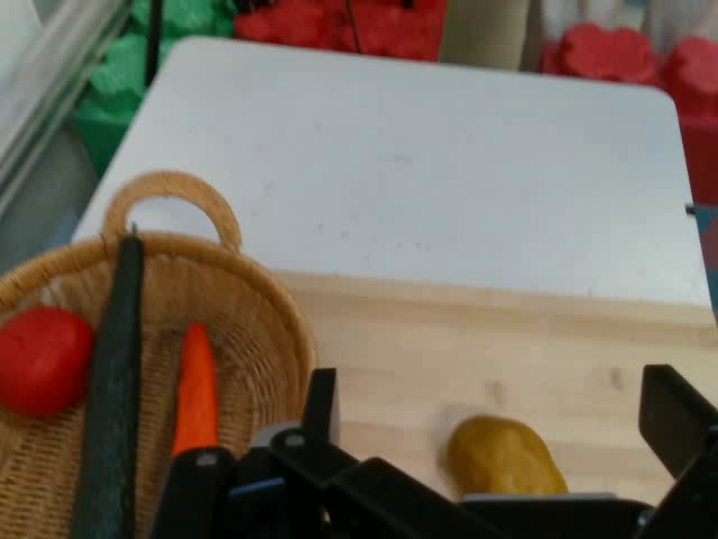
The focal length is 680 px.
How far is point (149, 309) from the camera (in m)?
0.546
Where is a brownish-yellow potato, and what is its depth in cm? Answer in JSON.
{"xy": [497, 455], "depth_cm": 45.4}
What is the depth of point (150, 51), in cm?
88.3
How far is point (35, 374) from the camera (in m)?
0.464
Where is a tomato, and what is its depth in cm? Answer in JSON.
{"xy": [46, 343], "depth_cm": 47.0}
